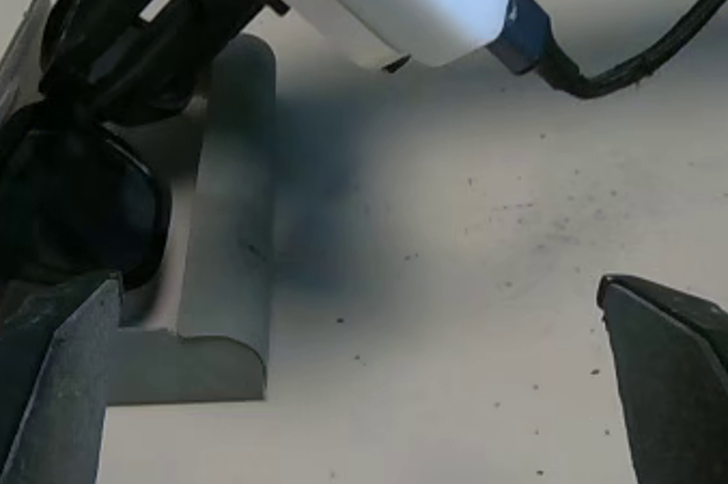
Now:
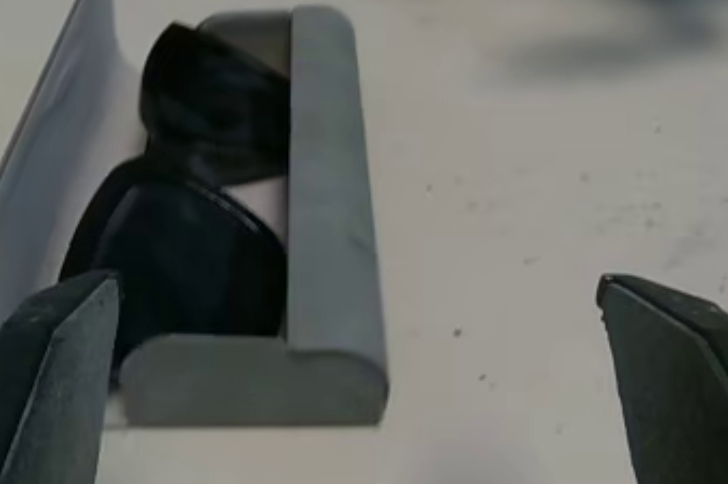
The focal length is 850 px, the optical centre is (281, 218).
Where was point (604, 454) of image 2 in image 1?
[450, 418]
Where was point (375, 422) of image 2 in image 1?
[261, 397]
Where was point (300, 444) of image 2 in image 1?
[197, 416]
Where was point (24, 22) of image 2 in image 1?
out of view
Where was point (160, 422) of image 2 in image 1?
hidden
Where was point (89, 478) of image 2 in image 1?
on the gripper
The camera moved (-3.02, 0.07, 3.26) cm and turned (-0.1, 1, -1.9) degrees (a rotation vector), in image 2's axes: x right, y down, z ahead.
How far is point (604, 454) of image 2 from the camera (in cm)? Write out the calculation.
In image 1: (450, 418)
Lens distortion: small
Without the rotation = (450, 418) rotated by (0.1, -1, 1.9) degrees = (428, 421)
Shift in x = 428 − 604 = -176 px
Pixels from centre = 428 − 281 = 147 px
Depth = (focal length × move right − pixels from centre × move ahead) / shift = (850 × (-3.02) − 147 × 3.26) / (-176) = (-2567 − 479.22) / (-176) = -3046.22 / (-176) = 17.3 cm
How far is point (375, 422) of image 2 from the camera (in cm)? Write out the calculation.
In image 1: (261, 397)
Lens distortion: small
Without the rotation = (261, 397) rotated by (0.1, -1, 1.9) degrees = (240, 395)
Shift in x = 240 − 375 = -135 px
Pixels from centre = 240 − 281 = -41 px
Depth = (focal length × move right − pixels from centre × move ahead) / shift = (850 × (-3.02) − (-41) × 3.26) / (-135) = (-2567 − (-133.66)) / (-135) = -2433.34 / (-135) = 18.0 cm
